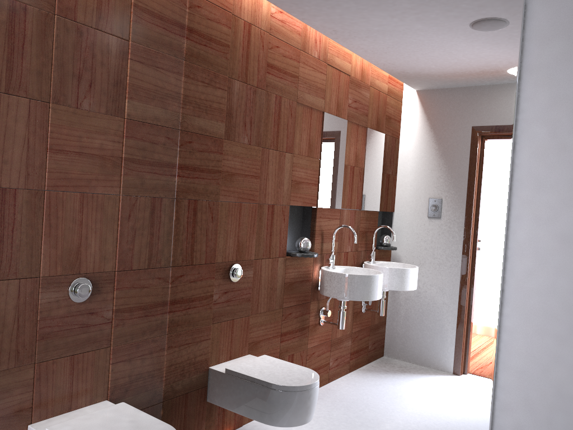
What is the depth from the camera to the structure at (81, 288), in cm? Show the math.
Edges: (80, 277), (80, 302)
Physical size across the view ~ 9.7 cm
Apparent size = 302 - 277 = 25 px
Focal length ~ 500 px
Distance = focal length * physical size / apparent size = 500 * 9.7 / 25 = 194.0 cm
